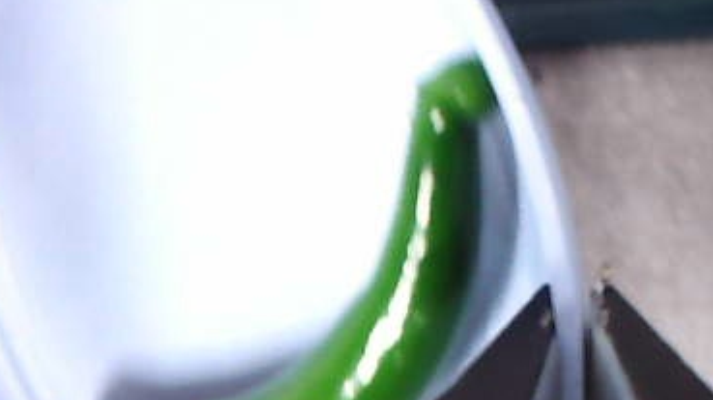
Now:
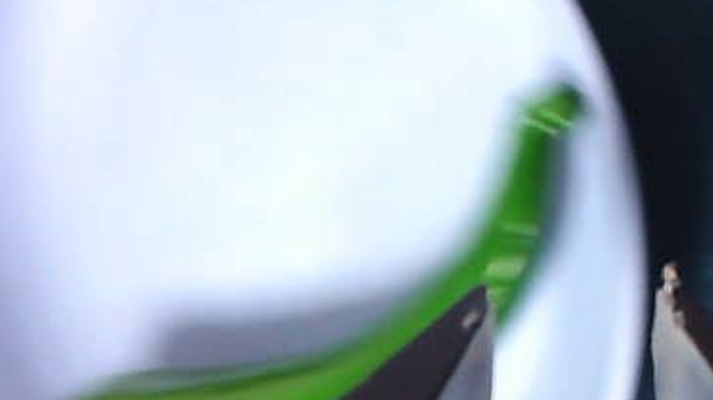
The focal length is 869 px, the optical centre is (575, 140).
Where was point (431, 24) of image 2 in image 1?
out of view
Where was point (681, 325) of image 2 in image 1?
on the gripper
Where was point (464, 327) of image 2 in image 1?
on the gripper
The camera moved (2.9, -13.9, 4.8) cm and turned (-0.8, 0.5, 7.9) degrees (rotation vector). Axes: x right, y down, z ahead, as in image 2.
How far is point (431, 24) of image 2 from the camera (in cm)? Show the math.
Same point in image 1: out of view, so can't triangulate
Depth ≈ 18.8 cm
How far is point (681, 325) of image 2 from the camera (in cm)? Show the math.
Same point in image 1: it moves with the camera, so can't triangulate
Depth ≈ 11.4 cm
